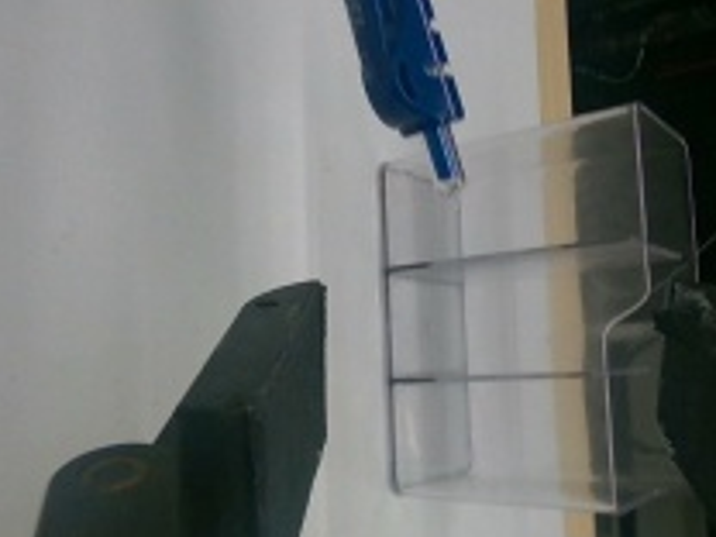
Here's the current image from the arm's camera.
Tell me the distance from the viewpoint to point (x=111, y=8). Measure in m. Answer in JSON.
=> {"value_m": 0.204}
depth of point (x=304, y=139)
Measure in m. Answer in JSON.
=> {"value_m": 0.257}
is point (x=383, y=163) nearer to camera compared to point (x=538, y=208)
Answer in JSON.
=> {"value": false}
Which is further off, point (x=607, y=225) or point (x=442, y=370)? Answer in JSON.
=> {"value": "point (x=442, y=370)"}
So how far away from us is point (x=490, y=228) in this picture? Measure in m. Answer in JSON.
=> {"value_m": 0.259}
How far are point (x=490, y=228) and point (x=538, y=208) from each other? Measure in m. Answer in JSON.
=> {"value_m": 0.020}
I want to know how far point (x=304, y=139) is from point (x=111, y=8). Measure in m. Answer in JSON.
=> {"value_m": 0.075}
